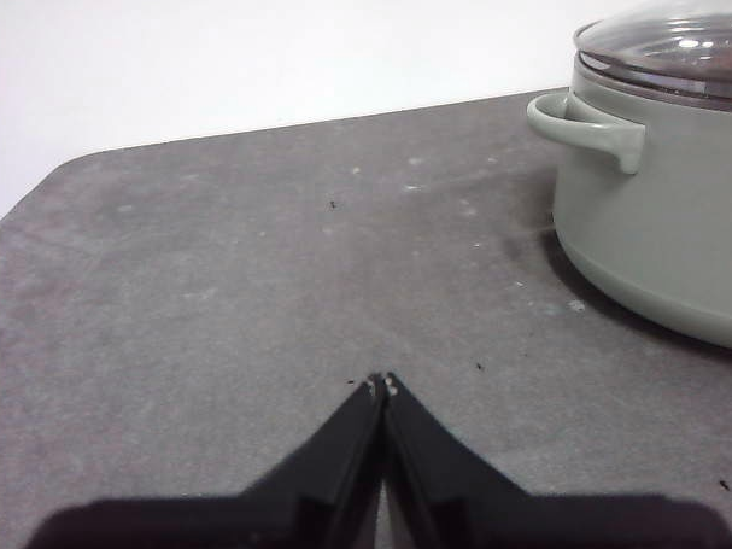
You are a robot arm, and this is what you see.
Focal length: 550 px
From the viewpoint of this photo, the point at (181, 288) is 0.41 m away.
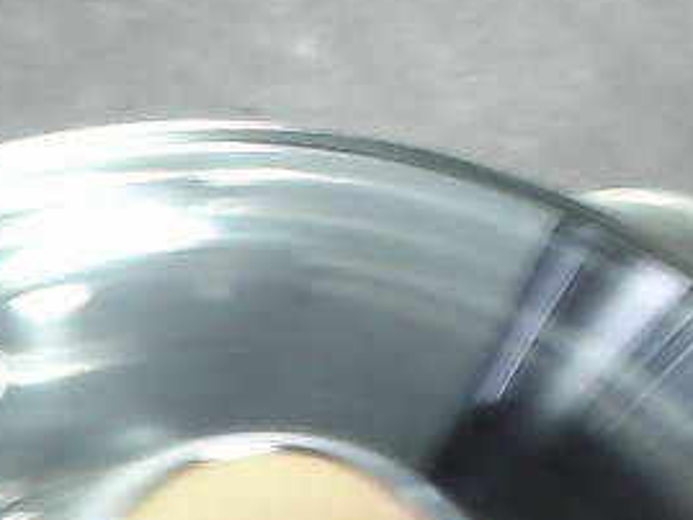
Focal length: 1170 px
From the viewpoint of this photo, the point at (385, 271) is 0.22 m away.
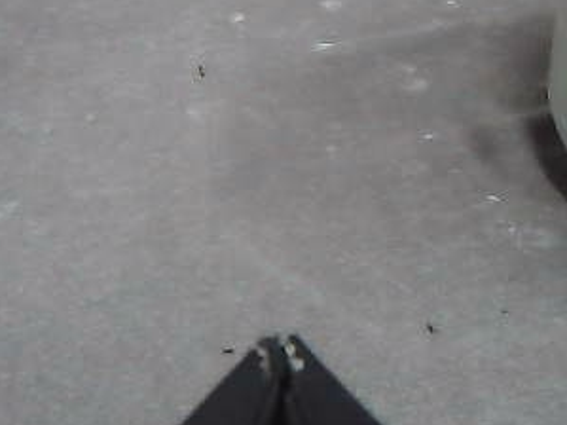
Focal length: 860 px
From the viewpoint of this photo, the point at (399, 65) is 0.49 m away.
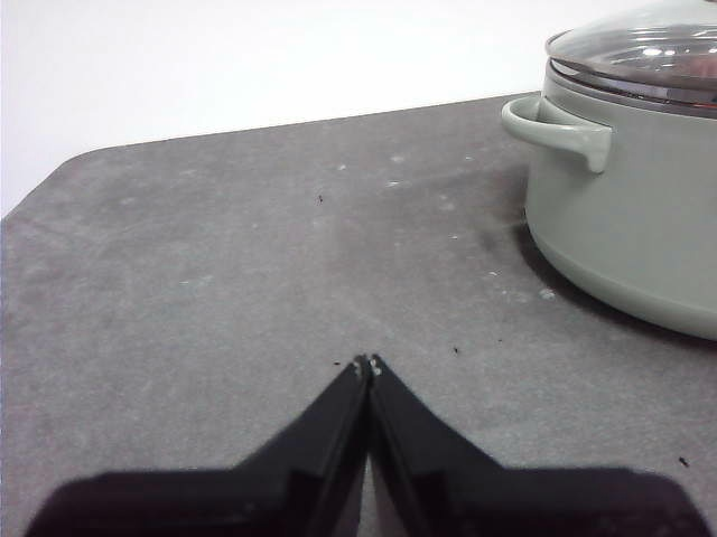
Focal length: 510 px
From the viewpoint of this photo, the point at (73, 352) is 0.34 m away.
